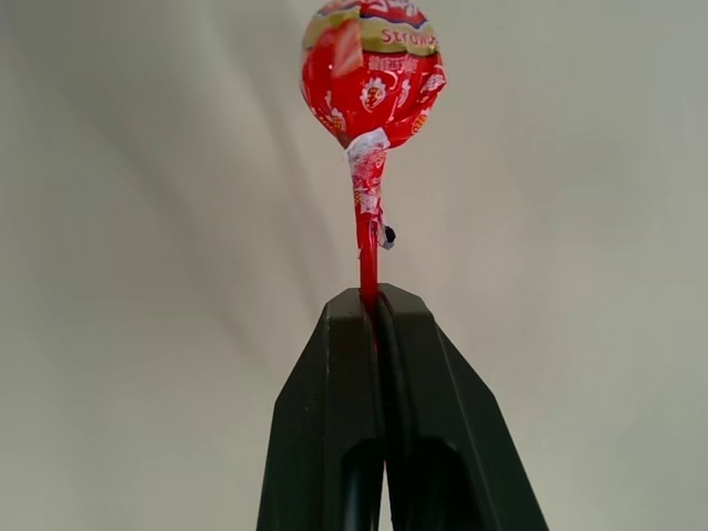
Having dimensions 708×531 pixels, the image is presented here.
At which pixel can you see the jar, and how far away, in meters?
(373, 68), 0.089 meters

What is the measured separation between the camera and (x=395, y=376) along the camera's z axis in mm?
67

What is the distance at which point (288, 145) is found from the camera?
0.141m

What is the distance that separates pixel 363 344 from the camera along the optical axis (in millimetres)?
70

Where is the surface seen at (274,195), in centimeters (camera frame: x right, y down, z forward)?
(-2.4, -2.2, 14.0)

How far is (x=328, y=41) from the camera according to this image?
0.300 feet

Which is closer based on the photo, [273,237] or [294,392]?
[294,392]

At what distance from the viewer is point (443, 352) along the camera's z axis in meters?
0.069

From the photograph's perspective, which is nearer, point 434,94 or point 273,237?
point 434,94

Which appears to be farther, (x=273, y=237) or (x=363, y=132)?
(x=273, y=237)

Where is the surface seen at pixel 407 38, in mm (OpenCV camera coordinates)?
(13, -48, 91)

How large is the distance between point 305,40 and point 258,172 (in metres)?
0.053

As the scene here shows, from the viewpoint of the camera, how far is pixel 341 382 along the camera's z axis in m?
0.064

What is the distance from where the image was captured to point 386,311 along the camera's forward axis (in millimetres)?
80

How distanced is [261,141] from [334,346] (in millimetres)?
93

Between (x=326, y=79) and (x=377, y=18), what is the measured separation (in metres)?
0.016

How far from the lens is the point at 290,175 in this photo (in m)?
0.141
